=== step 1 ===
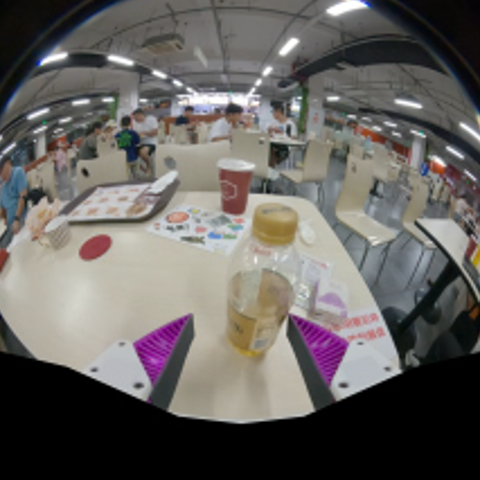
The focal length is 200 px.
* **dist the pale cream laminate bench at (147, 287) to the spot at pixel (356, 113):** 864.8 cm
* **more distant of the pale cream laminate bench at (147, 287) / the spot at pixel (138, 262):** the spot at pixel (138, 262)
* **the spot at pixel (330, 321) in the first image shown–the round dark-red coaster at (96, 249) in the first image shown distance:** 46.8 cm
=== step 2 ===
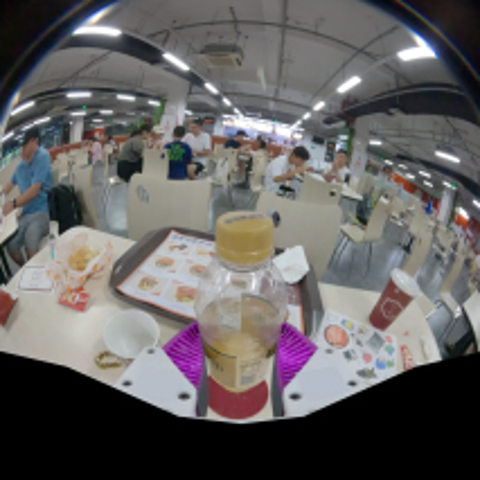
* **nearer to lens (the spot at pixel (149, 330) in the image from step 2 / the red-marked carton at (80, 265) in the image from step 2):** the spot at pixel (149, 330) in the image from step 2
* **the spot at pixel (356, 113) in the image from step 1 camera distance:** 542.9 cm
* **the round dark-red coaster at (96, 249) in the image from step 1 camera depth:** 34.6 cm
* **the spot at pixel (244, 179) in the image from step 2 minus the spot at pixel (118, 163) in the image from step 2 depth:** 216.1 cm
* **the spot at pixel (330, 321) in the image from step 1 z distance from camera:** 24.5 cm
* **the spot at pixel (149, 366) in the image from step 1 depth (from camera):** 7.6 cm
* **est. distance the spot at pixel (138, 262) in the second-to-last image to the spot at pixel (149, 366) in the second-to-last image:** 29.2 cm
